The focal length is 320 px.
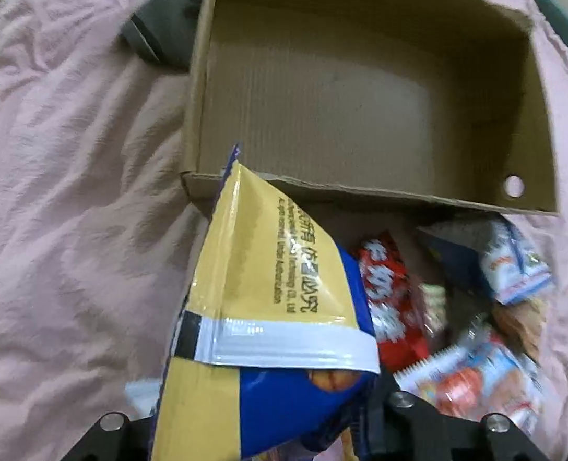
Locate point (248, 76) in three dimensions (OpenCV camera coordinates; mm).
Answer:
(-29, -122, 234)

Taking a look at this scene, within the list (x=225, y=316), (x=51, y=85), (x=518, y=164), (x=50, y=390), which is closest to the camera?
(x=225, y=316)

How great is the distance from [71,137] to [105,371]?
171 mm

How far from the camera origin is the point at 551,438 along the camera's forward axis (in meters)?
0.18

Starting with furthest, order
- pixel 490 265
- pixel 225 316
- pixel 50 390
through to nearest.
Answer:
pixel 490 265, pixel 50 390, pixel 225 316

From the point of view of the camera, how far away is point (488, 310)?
201mm

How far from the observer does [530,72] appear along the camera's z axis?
0.22 m

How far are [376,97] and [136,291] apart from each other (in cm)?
24.7

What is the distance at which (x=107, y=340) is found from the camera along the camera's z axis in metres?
0.16

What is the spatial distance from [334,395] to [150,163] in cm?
20.6

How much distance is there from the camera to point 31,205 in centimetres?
18.0

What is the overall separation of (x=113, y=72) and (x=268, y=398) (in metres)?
0.28

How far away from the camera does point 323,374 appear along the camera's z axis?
66mm

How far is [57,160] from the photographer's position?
0.19m

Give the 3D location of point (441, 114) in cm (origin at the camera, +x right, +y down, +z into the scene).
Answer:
(15.9, -12.2, 28.7)

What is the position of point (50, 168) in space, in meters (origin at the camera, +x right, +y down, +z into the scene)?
(-0.174, -0.050, 0.190)

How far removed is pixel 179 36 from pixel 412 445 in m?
0.31

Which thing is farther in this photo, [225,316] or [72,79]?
[72,79]

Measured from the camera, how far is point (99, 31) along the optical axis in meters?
0.24

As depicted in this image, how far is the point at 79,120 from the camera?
8.17 inches

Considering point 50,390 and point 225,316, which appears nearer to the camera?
point 225,316

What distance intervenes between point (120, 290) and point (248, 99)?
164 mm

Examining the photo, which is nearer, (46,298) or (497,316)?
(46,298)
